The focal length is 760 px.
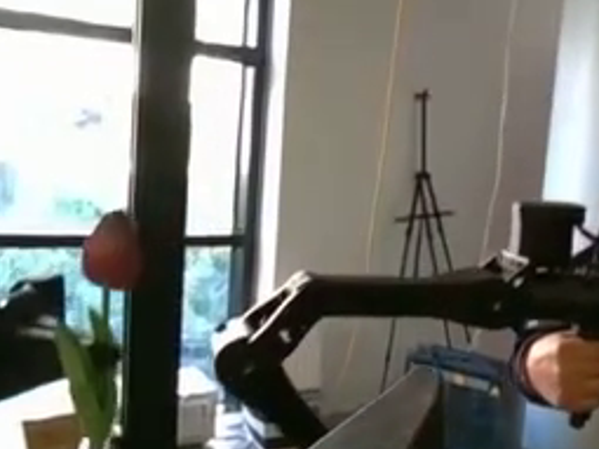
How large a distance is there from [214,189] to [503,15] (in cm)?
163.2

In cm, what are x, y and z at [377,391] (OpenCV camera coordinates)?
(38.8, 82.7, 375.5)

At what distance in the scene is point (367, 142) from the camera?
3703 millimetres

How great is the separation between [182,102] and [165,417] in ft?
0.807

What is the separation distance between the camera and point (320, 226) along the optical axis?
3699mm

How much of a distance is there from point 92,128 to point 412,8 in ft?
4.977

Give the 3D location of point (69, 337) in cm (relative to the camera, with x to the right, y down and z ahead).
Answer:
(-13.4, 6.9, 49.7)

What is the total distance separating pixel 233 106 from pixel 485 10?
129.3cm

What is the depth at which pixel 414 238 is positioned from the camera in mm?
3817

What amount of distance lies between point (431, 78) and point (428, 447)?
3.743 metres

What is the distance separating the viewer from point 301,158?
3636mm

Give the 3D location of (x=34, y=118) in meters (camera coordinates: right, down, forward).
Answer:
(-1.037, -0.421, 3.425)

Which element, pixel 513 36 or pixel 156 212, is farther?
pixel 513 36

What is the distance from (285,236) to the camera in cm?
364.4

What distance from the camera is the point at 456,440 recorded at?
2.987m

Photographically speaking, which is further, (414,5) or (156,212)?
(414,5)

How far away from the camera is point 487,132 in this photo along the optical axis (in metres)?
3.740

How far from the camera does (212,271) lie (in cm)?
388.6

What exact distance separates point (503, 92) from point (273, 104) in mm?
1117

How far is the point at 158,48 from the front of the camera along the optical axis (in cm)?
59.5
